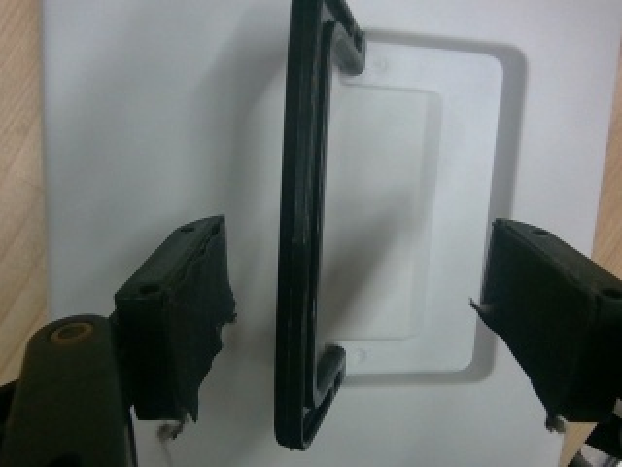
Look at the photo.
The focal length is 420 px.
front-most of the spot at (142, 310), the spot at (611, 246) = spot at (142, 310)
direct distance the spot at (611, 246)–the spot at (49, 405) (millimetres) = 199
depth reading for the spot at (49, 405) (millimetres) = 55
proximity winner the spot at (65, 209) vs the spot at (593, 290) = spot at (593, 290)
